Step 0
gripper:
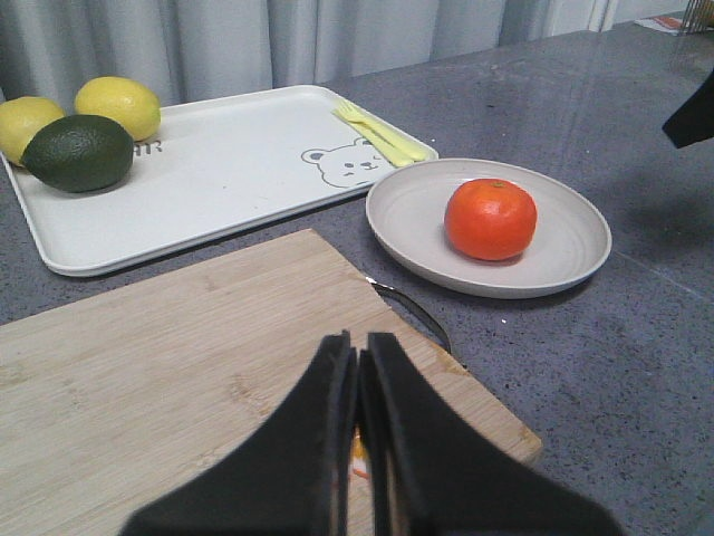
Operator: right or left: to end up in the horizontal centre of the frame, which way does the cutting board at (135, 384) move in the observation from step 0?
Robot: right
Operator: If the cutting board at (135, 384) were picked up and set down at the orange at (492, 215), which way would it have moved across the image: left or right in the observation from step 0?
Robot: right
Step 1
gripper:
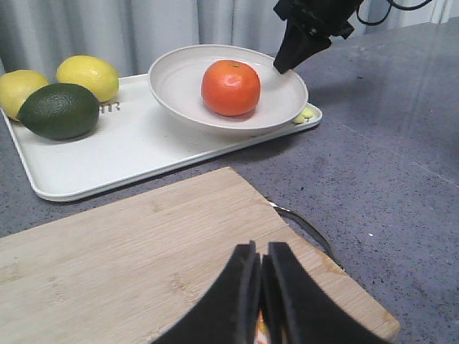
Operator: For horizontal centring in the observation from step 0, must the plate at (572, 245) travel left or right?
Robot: left
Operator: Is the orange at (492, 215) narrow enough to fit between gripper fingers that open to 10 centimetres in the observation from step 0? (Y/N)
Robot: Y
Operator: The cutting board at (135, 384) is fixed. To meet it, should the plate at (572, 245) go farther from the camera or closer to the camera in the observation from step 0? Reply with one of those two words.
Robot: closer
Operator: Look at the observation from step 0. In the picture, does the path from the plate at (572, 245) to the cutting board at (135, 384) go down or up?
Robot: down
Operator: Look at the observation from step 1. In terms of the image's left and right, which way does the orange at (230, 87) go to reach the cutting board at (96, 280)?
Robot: left
